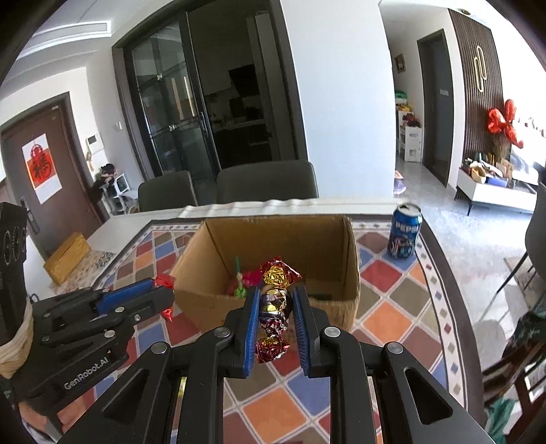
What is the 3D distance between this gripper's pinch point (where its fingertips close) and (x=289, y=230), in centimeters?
19.5

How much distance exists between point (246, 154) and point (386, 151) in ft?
8.531

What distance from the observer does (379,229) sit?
48.6cm

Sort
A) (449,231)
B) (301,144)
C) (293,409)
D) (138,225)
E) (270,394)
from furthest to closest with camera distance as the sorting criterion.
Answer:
(449,231) → (301,144) → (138,225) → (270,394) → (293,409)

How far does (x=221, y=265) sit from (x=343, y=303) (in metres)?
0.271

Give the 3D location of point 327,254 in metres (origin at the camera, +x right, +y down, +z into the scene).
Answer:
(0.083, 0.030, 0.332)

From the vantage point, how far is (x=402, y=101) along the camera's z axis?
8.691 ft

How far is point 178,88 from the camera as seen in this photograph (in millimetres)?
1257

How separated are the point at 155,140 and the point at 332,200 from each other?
5.852ft

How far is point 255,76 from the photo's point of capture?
265.2 cm

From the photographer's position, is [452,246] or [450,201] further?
[450,201]

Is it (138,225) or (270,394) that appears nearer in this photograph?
(270,394)

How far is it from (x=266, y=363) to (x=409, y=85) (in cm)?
410.7

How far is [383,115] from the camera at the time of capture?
1.019 m

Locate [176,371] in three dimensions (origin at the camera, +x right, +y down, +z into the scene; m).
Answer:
(-0.038, 0.052, 0.061)

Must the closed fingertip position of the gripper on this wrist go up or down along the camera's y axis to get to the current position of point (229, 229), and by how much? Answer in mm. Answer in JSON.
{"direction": "up", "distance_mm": 47}

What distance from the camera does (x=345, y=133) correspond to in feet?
3.786

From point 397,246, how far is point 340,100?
1.068 metres

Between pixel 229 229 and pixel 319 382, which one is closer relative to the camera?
pixel 319 382

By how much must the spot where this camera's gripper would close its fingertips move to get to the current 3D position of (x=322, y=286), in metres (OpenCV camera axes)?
(0.083, 0.054, 0.236)

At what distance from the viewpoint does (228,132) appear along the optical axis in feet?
10.310

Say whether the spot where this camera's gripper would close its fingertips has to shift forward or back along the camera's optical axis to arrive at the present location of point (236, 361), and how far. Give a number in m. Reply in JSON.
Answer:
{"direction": "back", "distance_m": 0.065}

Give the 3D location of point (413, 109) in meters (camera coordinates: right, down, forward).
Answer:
(2.303, -2.112, 2.509)

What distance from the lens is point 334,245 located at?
318 mm

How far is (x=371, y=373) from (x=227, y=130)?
3.642 m

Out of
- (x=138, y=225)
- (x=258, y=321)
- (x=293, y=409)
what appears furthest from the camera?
(x=138, y=225)

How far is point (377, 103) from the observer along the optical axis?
0.983 meters
